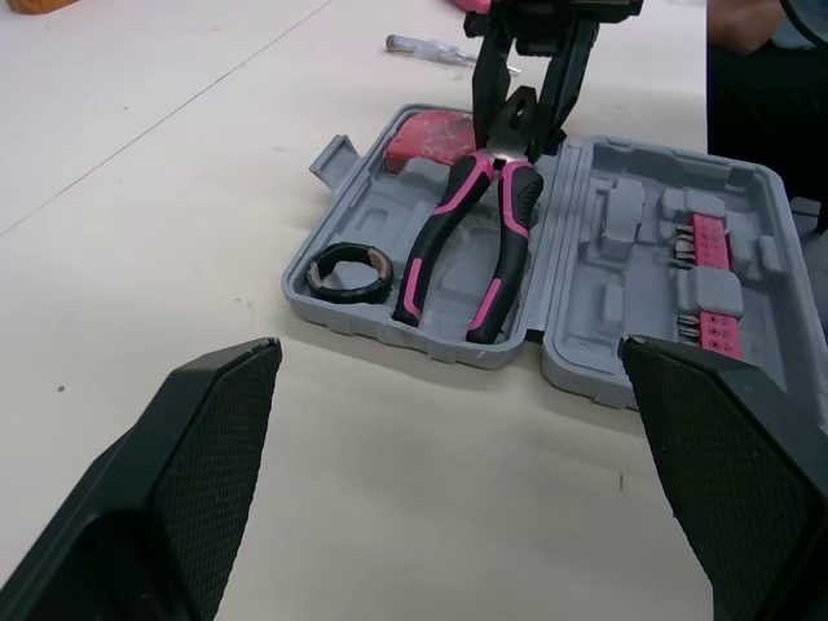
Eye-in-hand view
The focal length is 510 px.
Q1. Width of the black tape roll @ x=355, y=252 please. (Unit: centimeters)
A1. About 4.2 centimeters across.

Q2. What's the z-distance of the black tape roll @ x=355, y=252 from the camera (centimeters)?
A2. That's 26.7 centimeters.

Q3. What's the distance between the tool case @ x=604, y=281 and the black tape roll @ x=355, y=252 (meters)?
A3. Around 0.130 meters.

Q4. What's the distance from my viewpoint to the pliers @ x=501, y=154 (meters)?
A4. 0.265 meters.

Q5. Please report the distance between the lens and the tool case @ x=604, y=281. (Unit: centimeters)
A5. About 25.9 centimeters.

